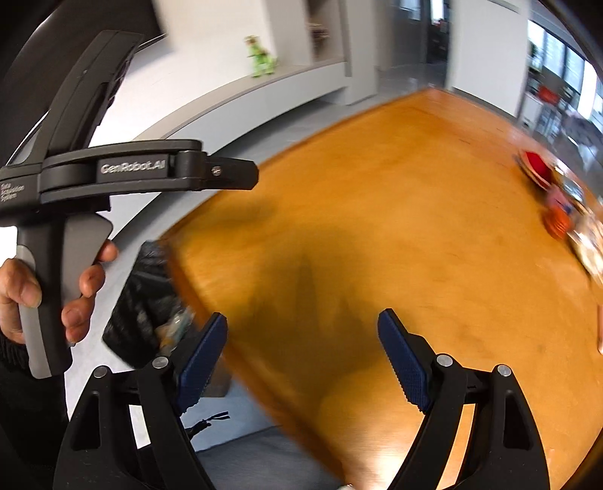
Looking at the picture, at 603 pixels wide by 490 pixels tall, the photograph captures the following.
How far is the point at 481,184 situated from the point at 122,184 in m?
0.357

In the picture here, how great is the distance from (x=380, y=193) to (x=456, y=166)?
14.0cm

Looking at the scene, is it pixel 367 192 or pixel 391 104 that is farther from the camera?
pixel 391 104

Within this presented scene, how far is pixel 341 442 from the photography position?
0.117 meters

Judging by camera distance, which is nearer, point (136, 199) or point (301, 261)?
point (301, 261)

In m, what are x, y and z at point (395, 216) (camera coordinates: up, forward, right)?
(0.037, 0.213, 0.092)

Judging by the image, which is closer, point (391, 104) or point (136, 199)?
point (391, 104)

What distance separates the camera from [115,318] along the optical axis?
0.458 metres

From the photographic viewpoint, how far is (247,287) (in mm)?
192

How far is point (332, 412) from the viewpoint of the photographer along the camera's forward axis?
5.14 inches

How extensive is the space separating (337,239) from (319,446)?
171mm

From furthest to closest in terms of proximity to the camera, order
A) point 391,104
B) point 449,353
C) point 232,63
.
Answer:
point 232,63 > point 391,104 > point 449,353

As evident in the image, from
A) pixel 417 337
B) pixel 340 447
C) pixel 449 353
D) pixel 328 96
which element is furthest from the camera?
pixel 328 96

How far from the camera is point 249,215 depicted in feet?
0.775

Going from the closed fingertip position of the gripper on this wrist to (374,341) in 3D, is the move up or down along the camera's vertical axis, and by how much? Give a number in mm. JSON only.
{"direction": "down", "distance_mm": 27}

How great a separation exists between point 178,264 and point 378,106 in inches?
17.07

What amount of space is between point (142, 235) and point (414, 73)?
10.104 ft

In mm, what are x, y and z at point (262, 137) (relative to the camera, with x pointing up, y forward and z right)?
(644, 1159, -215)

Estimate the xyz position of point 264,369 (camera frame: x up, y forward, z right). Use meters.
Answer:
(-0.085, 0.153, -0.027)

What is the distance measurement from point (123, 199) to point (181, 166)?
83.7 cm

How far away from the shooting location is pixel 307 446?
11.8cm

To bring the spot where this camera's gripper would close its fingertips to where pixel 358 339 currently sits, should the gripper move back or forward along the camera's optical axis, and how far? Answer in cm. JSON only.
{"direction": "forward", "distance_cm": 2.8}

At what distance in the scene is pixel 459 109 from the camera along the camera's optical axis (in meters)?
0.366

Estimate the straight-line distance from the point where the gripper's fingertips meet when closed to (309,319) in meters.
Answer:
0.043

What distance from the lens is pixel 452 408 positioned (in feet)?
0.151

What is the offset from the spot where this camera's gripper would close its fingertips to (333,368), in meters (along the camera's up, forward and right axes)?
(-0.044, 0.019, 0.021)

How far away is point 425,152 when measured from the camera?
0.270 metres
